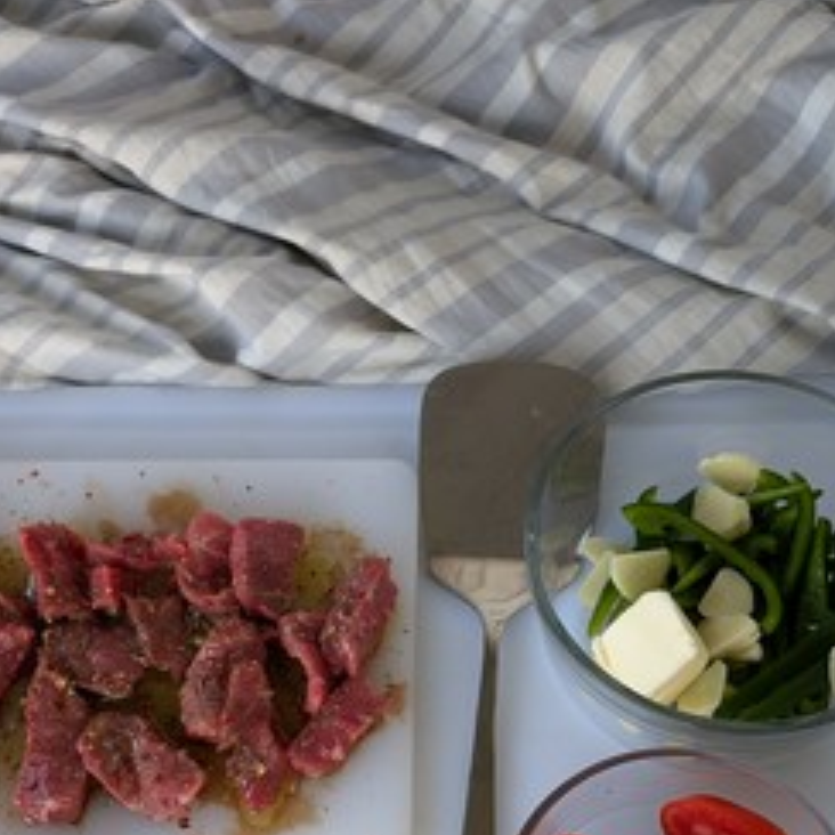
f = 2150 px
The raw steak cube at pixel (53,751) sits 74.8 centimeters from the camera.
Along the camera's viewing axis, the clear glass bowl of green bean at pixel (737,559) is 74.1 centimeters out.
The photo places the glass bowl at pixel (672,470) at a depth of 81.8 centimeters.
The estimated distance from the raw steak cube at pixel (53,751) to the clear glass bowl of green bean at pixel (737,559) is 24.6 centimeters.
